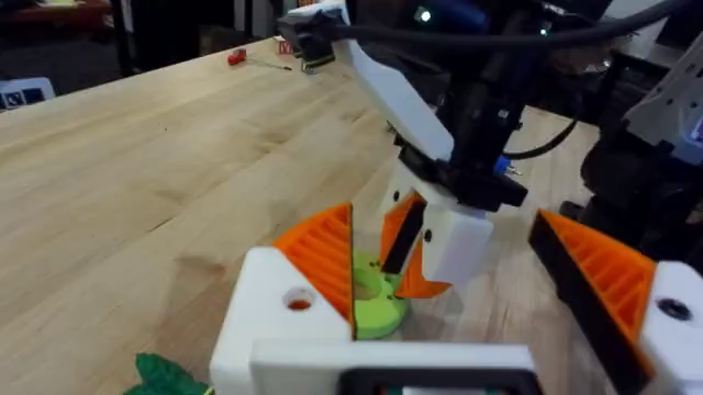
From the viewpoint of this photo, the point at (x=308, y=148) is 57.9 centimetres away.
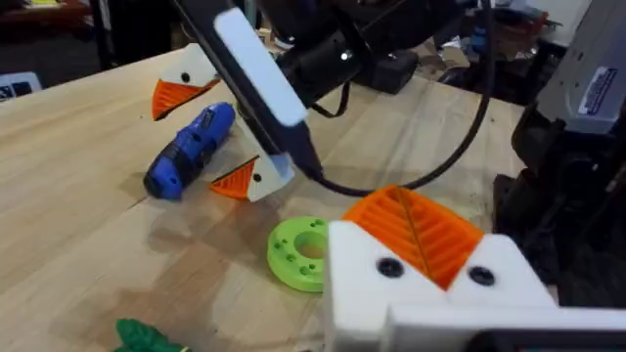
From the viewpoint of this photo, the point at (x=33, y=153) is 44.5 centimetres away.
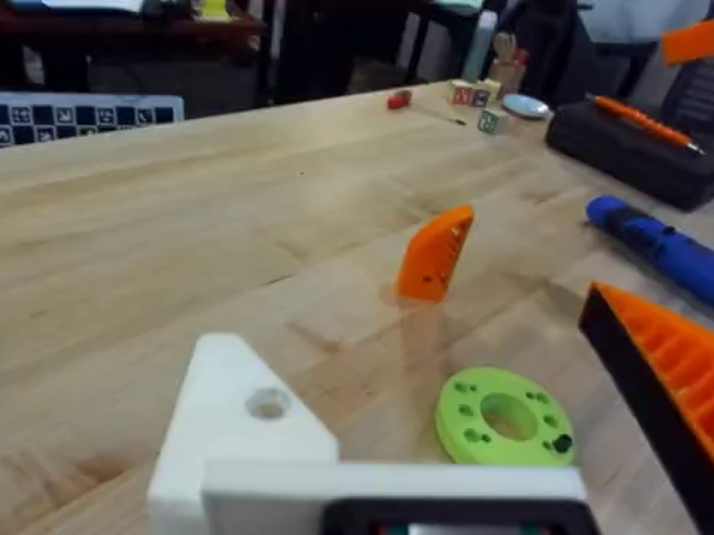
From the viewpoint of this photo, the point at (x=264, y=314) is 42.0 centimetres away.
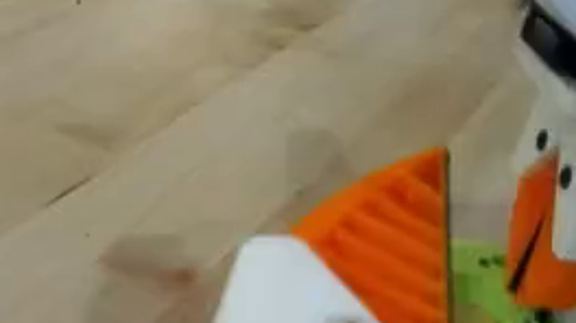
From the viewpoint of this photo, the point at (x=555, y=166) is 31.0 centimetres away.
